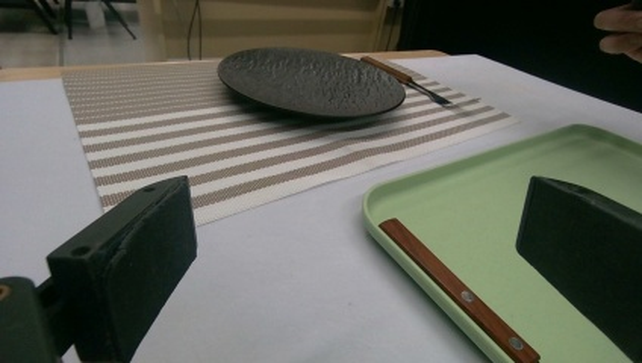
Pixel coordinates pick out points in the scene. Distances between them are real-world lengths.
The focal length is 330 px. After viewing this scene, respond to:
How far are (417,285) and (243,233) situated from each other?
104mm

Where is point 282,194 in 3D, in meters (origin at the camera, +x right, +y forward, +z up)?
(-0.027, 0.228, -0.009)

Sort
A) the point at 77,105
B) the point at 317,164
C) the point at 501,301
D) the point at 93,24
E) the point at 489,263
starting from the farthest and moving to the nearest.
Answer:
the point at 93,24 > the point at 77,105 > the point at 317,164 > the point at 489,263 > the point at 501,301

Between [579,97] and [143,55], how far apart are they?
8.754ft

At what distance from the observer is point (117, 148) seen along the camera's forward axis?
0.798 feet

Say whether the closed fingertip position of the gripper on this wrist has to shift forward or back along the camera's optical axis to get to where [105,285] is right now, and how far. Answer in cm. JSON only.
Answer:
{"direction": "back", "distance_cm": 5.6}

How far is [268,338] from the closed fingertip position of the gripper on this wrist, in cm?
8.4

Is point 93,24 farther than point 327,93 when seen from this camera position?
Yes

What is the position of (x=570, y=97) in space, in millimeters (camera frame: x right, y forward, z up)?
(407, 532, 137)

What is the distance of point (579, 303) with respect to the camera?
0.08m

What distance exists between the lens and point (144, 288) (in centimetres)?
6.7

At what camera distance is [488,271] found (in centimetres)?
19.6

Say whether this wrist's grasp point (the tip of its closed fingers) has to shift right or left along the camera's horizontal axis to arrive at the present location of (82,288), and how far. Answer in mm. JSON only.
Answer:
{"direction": "left", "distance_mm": 49}

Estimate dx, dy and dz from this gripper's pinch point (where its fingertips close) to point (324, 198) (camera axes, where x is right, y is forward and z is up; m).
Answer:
(-0.007, 0.120, -0.010)

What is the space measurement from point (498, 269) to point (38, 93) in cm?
39.9

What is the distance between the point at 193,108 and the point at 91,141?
0.306ft

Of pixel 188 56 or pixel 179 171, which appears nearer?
pixel 179 171

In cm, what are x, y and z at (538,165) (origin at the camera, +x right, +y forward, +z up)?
(20.9, 31.4, 1.5)

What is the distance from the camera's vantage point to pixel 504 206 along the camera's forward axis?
0.828 ft

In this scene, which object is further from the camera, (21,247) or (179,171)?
(179,171)

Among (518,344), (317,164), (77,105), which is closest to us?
(518,344)

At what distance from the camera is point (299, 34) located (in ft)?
5.64

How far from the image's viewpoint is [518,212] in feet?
0.81

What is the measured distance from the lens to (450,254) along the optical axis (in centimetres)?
20.3

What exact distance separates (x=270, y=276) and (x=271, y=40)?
5.493 ft

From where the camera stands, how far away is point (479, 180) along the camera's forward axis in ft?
0.91

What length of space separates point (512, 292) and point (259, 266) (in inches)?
5.63
